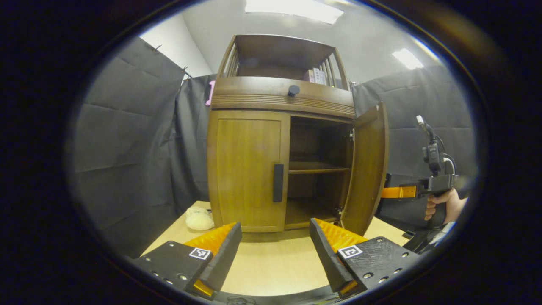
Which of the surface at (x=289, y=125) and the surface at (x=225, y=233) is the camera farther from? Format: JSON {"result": "surface at (x=289, y=125)"}
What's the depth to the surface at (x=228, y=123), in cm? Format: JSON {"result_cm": 44.0}
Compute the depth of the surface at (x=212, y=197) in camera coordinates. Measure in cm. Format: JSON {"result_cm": 46.1}
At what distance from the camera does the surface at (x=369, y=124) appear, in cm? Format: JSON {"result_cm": 36.3}
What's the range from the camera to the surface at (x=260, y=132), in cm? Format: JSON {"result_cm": 45.5}
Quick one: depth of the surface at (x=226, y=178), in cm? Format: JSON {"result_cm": 45.9}
